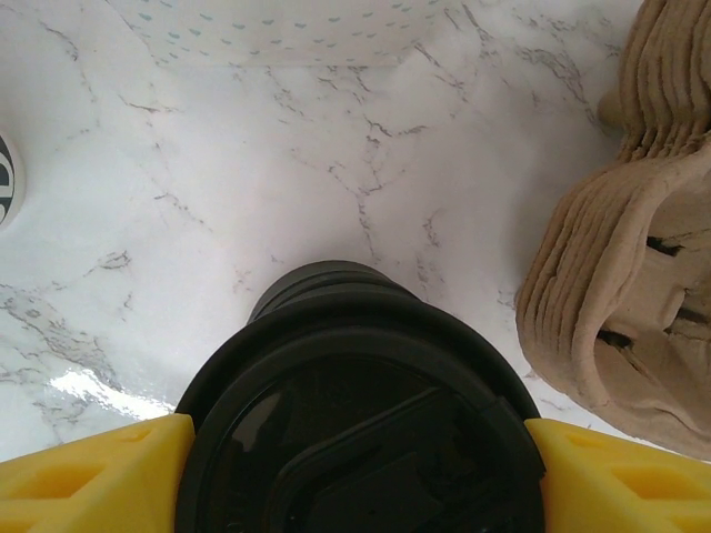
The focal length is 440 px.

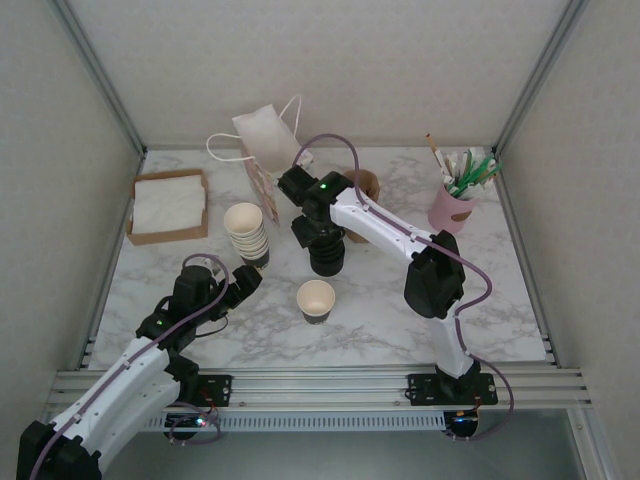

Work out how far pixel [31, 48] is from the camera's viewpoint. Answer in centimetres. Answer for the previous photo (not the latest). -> 19
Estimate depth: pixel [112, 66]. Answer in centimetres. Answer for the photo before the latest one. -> 19
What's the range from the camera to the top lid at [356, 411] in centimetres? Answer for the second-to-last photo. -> 8
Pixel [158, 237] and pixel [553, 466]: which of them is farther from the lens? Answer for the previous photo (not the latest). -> pixel [158, 237]
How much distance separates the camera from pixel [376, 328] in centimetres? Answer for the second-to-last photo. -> 9
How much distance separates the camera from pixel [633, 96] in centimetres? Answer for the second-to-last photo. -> 18
